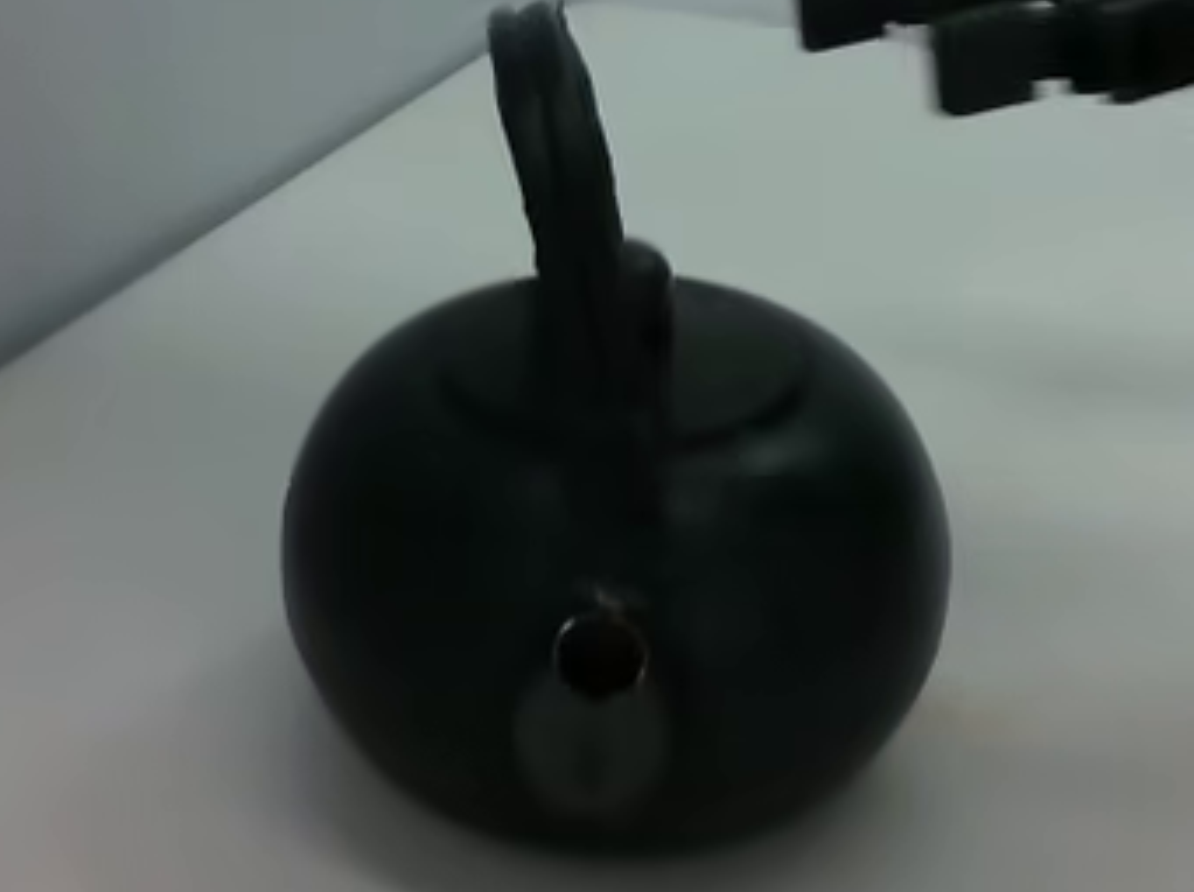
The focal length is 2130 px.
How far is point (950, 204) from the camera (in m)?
0.71
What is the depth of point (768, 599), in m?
0.37
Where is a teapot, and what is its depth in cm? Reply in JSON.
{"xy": [614, 582], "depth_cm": 36.8}
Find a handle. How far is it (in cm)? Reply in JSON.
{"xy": [572, 180], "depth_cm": 35.4}
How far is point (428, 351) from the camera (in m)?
0.40
